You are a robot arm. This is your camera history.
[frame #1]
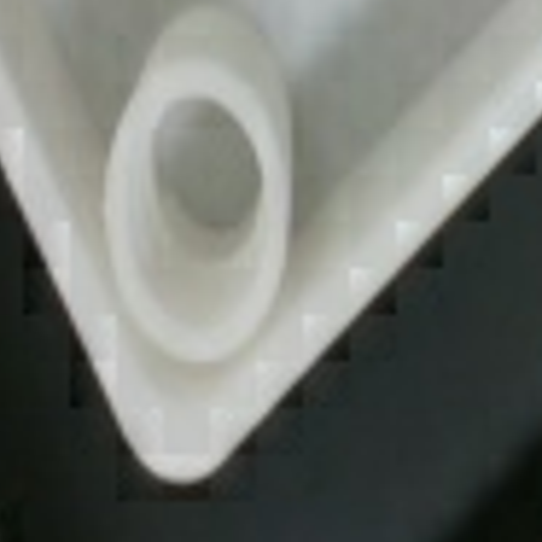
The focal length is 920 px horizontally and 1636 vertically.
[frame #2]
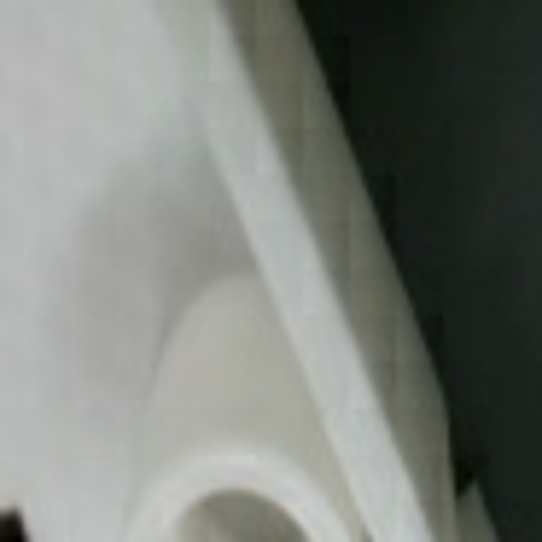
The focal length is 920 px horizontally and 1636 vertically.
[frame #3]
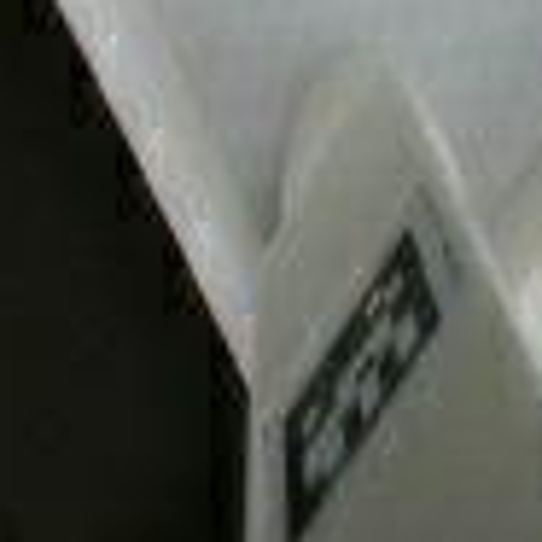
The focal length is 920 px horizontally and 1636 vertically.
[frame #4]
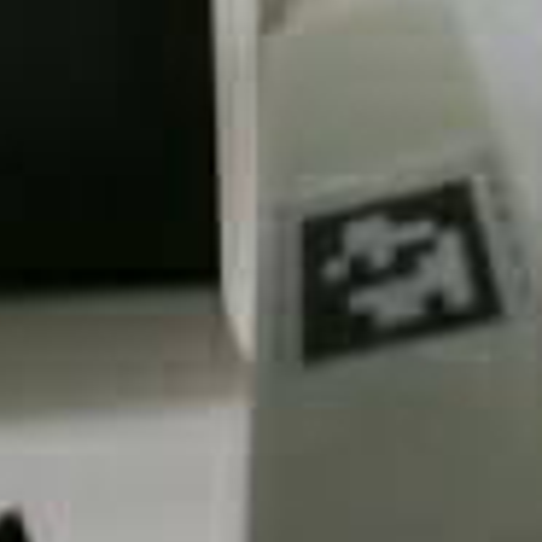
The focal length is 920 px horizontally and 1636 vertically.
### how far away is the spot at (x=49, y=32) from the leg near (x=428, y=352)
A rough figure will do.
Approximately 11 centimetres

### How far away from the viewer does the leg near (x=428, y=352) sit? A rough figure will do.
Approximately 9 centimetres

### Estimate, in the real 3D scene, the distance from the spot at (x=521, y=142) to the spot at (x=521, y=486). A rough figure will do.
Approximately 11 centimetres

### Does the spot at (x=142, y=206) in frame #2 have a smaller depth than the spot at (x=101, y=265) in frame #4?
Yes

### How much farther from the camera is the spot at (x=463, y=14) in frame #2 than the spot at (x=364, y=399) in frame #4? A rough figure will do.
4 centimetres

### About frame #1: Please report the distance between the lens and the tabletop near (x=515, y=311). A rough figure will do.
Approximately 20 centimetres

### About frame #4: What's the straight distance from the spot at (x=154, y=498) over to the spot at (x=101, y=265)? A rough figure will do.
Approximately 4 centimetres

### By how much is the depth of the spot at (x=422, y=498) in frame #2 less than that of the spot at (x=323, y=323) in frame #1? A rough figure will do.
5 centimetres

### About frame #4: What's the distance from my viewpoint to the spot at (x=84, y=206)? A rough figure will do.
Approximately 19 centimetres

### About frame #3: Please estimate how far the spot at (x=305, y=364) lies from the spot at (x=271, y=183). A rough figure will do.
Approximately 7 centimetres

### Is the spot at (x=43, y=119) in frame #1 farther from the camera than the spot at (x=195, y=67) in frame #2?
Yes

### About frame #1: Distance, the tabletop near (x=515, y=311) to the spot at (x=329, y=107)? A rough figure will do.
Approximately 5 centimetres

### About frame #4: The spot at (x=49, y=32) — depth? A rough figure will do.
Approximately 18 centimetres

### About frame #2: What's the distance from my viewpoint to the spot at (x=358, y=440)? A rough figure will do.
Approximately 11 centimetres

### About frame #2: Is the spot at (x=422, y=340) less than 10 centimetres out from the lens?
No

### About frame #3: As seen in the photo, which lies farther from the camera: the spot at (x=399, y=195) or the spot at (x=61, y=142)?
The spot at (x=61, y=142)

